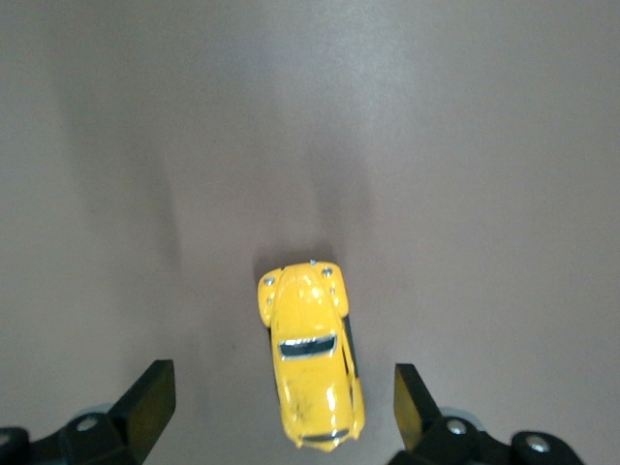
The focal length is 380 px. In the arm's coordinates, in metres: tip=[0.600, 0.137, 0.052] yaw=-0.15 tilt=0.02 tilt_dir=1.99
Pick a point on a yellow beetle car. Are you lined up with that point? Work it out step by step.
Yellow beetle car: at (302, 297)
Spot straight below the gripper: (290, 352)
Error right in the picture ≈ 0.006 m
Error up in the picture ≈ 0.024 m
Picture right, in the arm's axes = (cos(yaw), sin(yaw)) = (cos(-0.15), sin(-0.15)) = (0.989, -0.149)
Picture up, in the arm's axes = (-sin(yaw), cos(yaw)) = (0.149, 0.989)
Move = error right × picture right + error up × picture up = 0.006 × (0.989, -0.149) + 0.024 × (0.149, 0.989) = (0.010, 0.023) m
New position = tip + move = (0.600, 0.137) + (0.010, 0.023) = (0.610, 0.160) m
Distance to move = √(0.010² + 0.023²) = 0.025 m
Lined up (within 0.02 m)? 0.025 ≥ 0.02, so no
